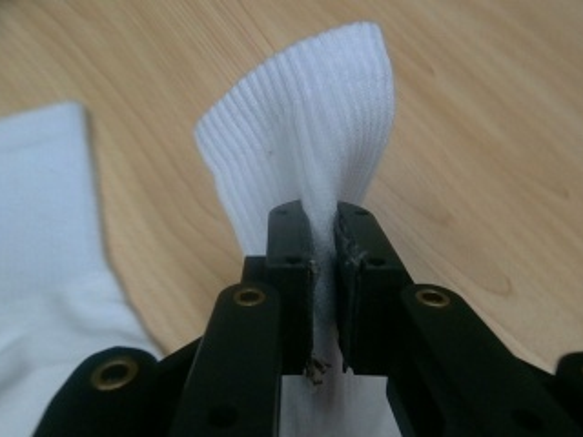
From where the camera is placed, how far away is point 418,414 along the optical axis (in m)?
0.064

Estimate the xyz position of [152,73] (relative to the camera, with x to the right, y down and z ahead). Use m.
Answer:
(-0.080, -0.084, 0.225)

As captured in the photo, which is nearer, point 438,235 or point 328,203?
point 328,203

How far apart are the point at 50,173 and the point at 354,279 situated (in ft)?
0.587

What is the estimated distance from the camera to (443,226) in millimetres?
199

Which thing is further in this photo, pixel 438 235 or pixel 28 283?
pixel 438 235

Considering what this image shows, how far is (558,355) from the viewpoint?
0.179 m

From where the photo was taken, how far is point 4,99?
21.2 cm

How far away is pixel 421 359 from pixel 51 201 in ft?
0.618

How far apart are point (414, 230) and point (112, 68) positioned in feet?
0.626

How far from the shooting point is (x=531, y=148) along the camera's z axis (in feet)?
0.725

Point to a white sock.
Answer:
(303,128)

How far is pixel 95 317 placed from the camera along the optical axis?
16.8cm

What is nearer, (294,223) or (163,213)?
(294,223)

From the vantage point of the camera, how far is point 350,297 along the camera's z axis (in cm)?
8.0

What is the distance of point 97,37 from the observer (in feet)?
0.765

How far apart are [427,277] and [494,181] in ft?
0.223

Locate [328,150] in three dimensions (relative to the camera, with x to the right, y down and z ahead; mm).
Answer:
(11, -20, 114)
